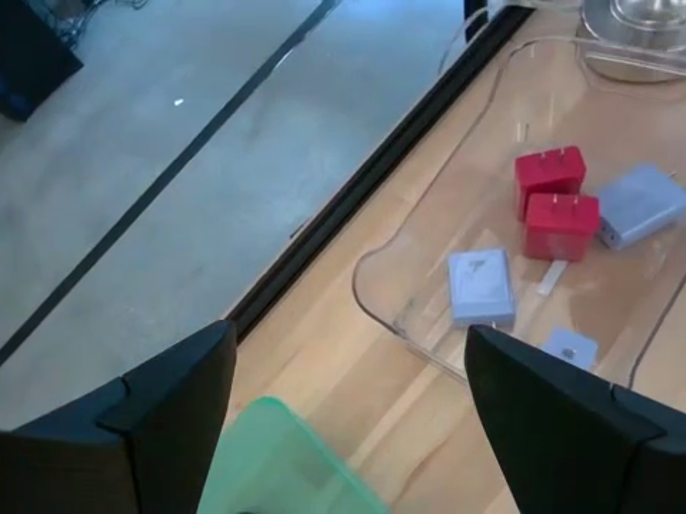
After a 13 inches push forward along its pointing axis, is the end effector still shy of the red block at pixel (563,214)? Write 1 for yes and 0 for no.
0

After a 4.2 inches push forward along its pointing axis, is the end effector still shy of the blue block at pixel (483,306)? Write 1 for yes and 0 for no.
1

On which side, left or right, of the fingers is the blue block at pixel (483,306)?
Right

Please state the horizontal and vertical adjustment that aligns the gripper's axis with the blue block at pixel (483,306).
Right: 4.9 inches and down: 3.8 inches

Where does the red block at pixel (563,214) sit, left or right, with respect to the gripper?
Right

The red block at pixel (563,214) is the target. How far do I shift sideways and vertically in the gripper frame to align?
Right: 6.9 inches and down: 1.0 inches

